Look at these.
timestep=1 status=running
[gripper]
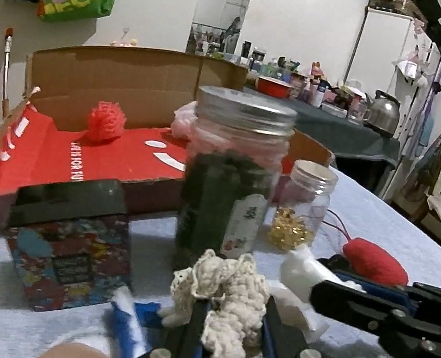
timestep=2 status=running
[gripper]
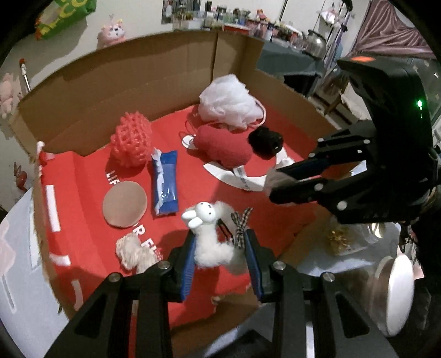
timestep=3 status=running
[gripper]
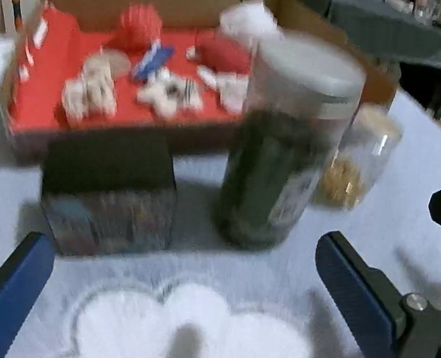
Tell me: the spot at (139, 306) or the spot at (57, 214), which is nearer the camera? spot at (57, 214)
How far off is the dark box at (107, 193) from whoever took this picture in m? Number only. 0.13
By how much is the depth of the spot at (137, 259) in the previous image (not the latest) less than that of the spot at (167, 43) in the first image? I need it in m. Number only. 1.09
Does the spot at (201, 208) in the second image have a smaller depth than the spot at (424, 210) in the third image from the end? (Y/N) Y.
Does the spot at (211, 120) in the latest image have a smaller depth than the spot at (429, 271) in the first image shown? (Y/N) Y.
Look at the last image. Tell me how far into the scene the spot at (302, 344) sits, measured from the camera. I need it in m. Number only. 0.16
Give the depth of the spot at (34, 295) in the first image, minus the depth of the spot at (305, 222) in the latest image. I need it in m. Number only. -0.10
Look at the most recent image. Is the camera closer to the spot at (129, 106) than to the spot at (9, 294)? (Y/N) N.
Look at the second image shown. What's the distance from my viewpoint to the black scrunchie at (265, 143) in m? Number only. 0.20
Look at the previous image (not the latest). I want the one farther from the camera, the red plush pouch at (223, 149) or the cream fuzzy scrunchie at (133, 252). red plush pouch
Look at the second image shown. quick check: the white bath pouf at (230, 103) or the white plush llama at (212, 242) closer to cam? white plush llama
